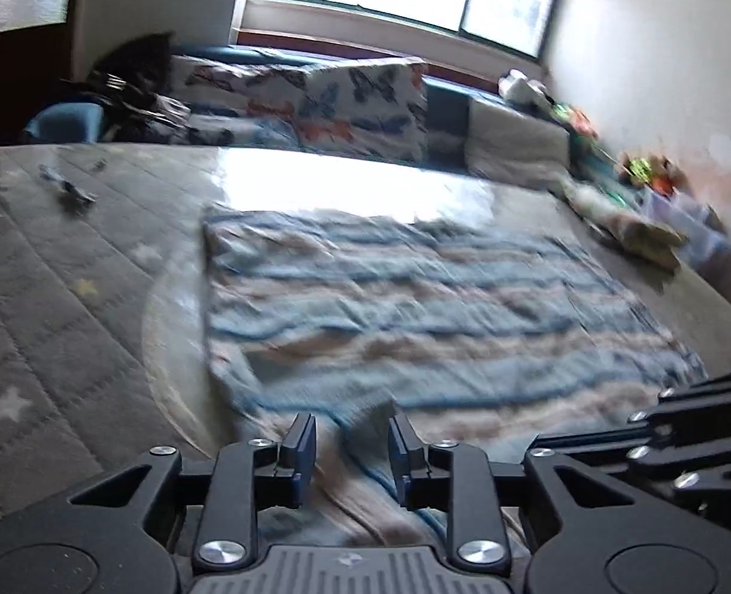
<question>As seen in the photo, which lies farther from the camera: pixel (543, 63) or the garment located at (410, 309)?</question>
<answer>Pixel (543, 63), it's more distant.</answer>
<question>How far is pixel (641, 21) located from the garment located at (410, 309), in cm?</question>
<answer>274.1 centimetres or so.</answer>
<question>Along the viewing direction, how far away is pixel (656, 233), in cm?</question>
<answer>55.2 centimetres from the camera.</answer>
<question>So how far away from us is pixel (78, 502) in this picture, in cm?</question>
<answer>6.6 centimetres.</answer>
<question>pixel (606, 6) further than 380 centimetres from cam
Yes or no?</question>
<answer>no</answer>
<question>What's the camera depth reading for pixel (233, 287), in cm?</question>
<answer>Close to 28.5 centimetres.</answer>
